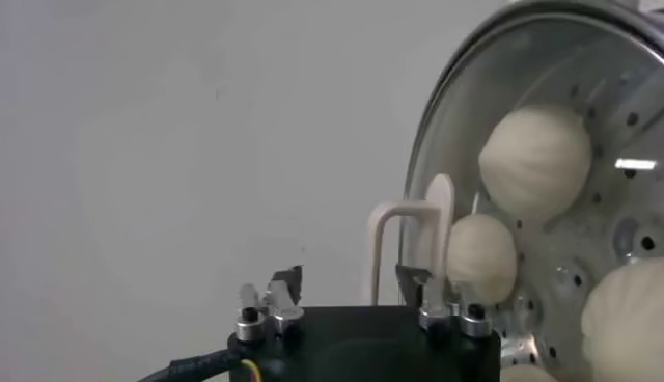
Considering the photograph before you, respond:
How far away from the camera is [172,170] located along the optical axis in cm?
49.2

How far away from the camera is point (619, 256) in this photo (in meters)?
0.176

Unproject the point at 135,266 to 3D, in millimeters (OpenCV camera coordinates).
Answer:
(-298, 105, 515)

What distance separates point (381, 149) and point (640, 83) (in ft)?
1.155

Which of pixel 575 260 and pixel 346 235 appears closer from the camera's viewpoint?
pixel 575 260

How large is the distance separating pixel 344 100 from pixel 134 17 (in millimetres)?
306

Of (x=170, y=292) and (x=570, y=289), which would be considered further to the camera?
(x=170, y=292)

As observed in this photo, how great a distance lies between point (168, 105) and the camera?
0.477m

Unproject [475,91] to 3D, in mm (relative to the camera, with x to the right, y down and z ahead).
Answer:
(108, -79, 257)

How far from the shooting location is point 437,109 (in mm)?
271

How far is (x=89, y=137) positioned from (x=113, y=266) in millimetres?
192

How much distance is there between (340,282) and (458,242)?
29.3cm

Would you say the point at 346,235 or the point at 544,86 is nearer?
the point at 544,86

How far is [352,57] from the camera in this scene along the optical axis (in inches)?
19.25

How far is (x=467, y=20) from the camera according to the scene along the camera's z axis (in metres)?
0.491

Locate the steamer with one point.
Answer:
(457, 114)

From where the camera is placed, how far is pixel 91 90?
1.543 feet

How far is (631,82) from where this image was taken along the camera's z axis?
6.89 inches

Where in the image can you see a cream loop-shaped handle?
[408, 244]
